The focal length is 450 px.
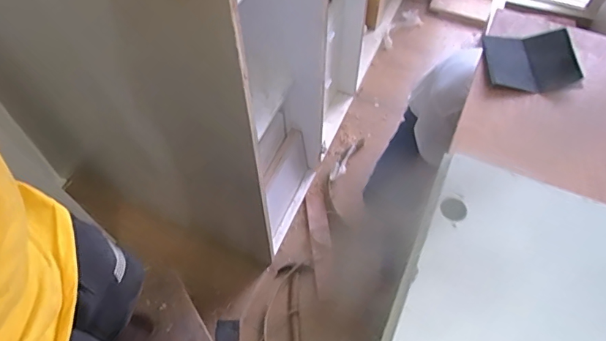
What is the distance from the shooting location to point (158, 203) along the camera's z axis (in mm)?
1497

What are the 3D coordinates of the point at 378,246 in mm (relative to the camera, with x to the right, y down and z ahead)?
(243, 245, 1442)

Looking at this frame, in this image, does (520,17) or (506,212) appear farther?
(520,17)

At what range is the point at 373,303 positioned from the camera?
1362mm

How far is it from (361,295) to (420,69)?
3.184ft

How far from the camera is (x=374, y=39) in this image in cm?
202.3

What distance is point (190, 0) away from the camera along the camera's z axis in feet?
2.35

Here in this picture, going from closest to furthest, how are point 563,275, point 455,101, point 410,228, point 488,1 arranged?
1. point 563,275
2. point 455,101
3. point 410,228
4. point 488,1

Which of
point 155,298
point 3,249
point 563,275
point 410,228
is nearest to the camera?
point 3,249

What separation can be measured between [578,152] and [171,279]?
3.443 ft

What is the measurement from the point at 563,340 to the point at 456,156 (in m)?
0.27

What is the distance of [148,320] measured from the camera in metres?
1.19

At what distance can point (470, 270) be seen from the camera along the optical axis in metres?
0.56

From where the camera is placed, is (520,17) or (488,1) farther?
(488,1)

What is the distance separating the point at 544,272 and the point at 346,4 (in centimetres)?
128.0

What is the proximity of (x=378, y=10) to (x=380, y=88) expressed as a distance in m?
0.35

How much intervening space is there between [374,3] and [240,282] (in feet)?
4.18

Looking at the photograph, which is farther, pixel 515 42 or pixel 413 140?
pixel 413 140

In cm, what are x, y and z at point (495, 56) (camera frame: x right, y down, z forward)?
(33.5, -19.8, 78.2)

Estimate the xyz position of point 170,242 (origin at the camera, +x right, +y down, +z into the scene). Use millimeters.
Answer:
(-437, 237, 1478)

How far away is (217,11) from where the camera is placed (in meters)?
0.70

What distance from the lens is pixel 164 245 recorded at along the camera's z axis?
57.78 inches

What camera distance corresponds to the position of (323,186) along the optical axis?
162.3 centimetres
